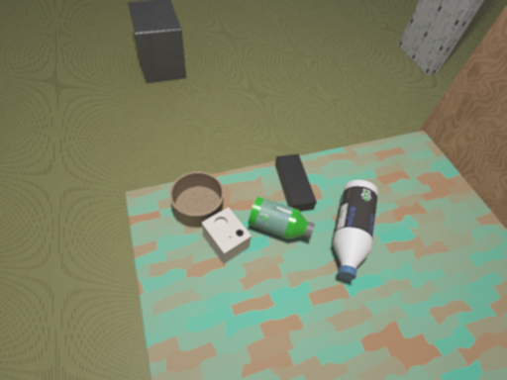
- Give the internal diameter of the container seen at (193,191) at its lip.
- ~95mm
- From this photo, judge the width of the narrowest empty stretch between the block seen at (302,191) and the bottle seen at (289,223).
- ~10mm
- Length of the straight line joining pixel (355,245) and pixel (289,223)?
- ~122mm
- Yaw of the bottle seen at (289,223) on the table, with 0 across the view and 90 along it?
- ~20 deg
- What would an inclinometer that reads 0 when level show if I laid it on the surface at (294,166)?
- ~0 deg
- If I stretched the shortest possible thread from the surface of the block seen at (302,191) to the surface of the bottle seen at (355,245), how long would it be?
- ~46mm
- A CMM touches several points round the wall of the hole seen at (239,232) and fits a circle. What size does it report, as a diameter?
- ~15mm
